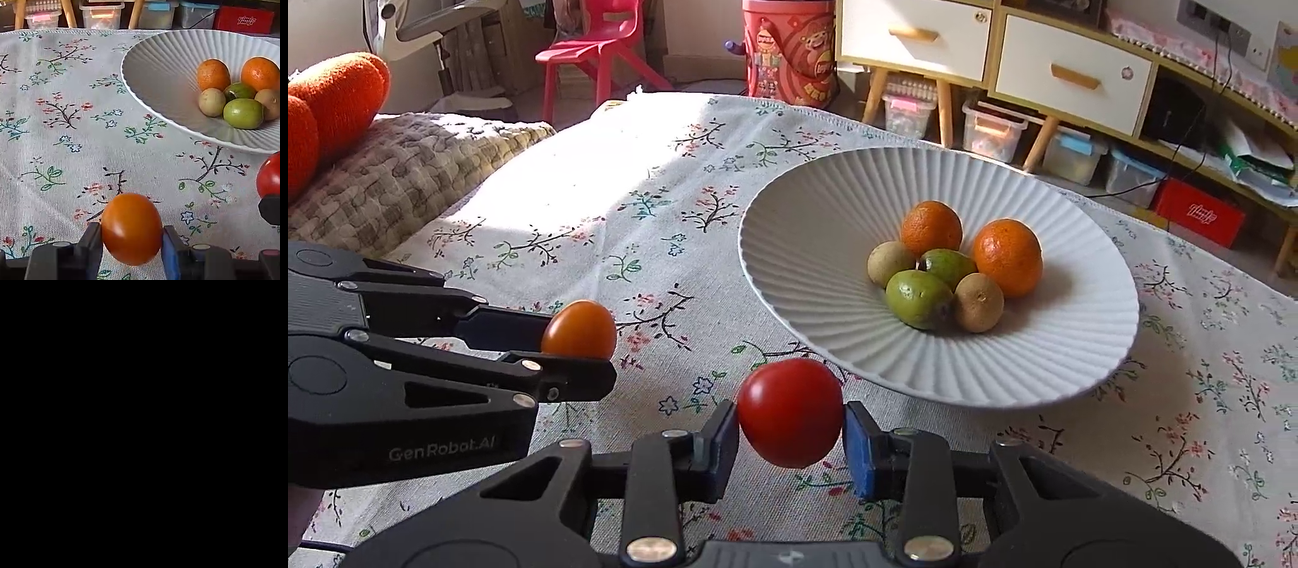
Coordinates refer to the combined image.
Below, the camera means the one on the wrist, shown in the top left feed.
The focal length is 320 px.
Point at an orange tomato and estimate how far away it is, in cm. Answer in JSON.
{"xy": [132, 228], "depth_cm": 14.3}
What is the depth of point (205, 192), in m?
0.224
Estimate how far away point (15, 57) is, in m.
0.340
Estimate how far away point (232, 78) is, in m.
0.322
